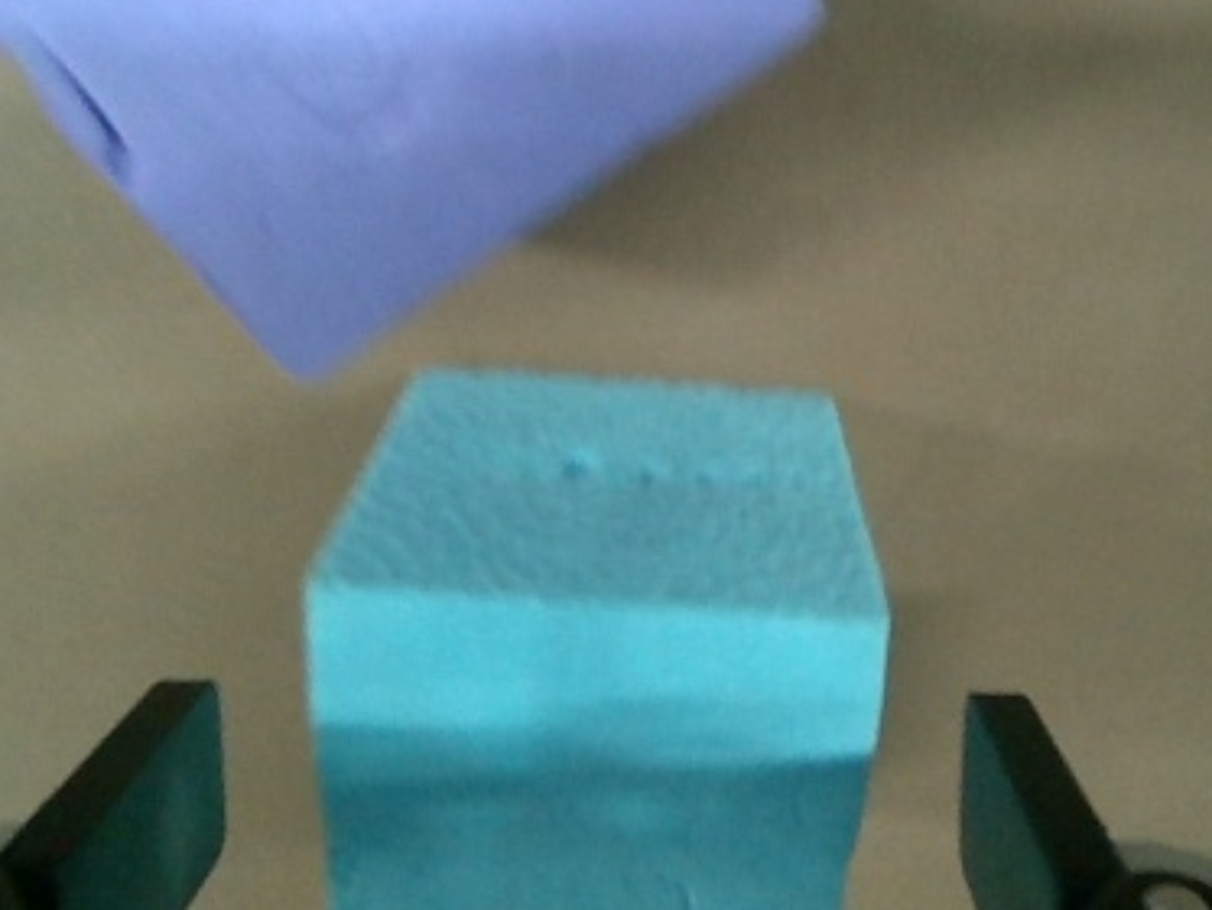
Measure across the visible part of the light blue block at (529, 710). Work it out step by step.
True size ≈ 5.6 cm
Opposite edges: (310, 710), (882, 710)
Size in pixels = 882 - 310 = 572 px
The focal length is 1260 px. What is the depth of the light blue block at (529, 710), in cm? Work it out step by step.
Distance from the camera = focal length · true size / size in pixels = 1260 · 5.6 / 572 = 12.3 cm
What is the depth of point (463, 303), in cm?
17.3
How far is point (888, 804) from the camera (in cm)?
20.1
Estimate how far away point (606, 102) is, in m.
0.105
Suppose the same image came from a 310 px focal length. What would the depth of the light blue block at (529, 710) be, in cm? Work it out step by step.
Distance from the camera = focal length · true size / size in pixels = 310 · 5.6 / 572 = 3.0 cm
